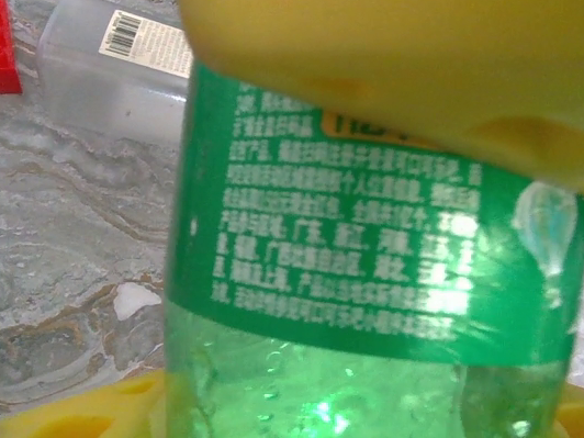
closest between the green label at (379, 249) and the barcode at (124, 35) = the green label
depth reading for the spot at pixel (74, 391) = 19.3 cm
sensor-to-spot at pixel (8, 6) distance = 28.0 cm
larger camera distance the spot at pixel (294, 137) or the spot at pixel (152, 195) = the spot at pixel (152, 195)
